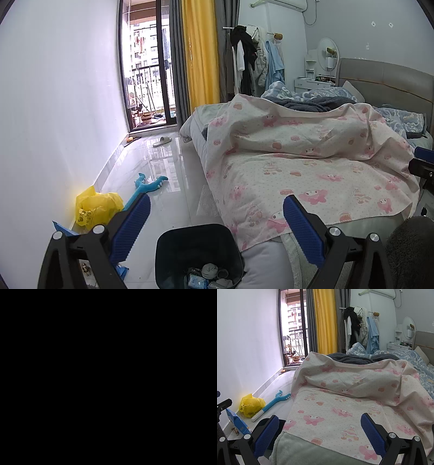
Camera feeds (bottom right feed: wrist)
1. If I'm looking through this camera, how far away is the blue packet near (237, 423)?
50 cm
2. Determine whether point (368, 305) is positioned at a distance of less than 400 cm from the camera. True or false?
true
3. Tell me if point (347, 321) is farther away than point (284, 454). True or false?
true
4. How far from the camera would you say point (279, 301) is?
190 cm
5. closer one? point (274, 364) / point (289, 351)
point (274, 364)
